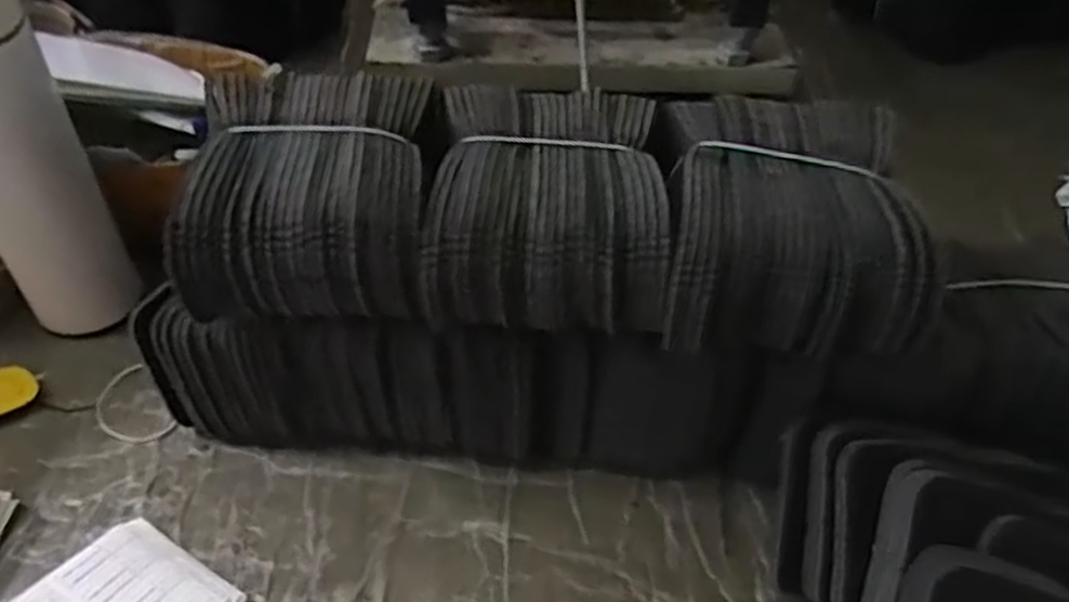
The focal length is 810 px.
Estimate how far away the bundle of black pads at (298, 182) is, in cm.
41.7
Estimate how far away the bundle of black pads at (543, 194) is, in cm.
41.1
